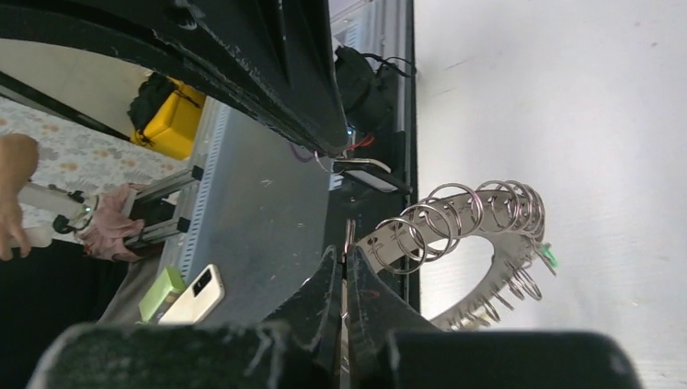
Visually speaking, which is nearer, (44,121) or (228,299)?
(228,299)

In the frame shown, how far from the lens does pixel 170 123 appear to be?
7.446 ft

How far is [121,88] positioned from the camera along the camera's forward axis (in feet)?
8.150

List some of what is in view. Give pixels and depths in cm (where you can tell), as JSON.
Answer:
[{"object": "keyring", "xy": [474, 212]}, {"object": "phone", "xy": [188, 294], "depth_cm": 70.1}]

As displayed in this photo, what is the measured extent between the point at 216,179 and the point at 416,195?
1.585 feet

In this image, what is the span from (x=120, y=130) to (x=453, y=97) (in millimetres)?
2444

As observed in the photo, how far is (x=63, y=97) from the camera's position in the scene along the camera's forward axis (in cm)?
226.0

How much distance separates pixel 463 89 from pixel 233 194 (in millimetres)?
463

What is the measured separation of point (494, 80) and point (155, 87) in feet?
7.589

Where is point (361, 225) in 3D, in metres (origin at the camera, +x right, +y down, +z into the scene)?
(0.025, 0.043, 0.538)

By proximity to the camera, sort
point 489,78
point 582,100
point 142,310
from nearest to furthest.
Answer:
point 582,100
point 489,78
point 142,310

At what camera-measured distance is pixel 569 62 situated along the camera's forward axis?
0.455 metres

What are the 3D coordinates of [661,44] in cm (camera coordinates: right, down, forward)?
(32.4, -15.3, 40.1)

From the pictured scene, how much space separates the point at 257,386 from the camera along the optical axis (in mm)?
30

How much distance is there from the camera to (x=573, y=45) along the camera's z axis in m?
0.461

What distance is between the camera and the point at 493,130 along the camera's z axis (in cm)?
48.0

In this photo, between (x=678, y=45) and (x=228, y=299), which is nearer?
(x=678, y=45)

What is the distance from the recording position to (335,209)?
1.911 ft
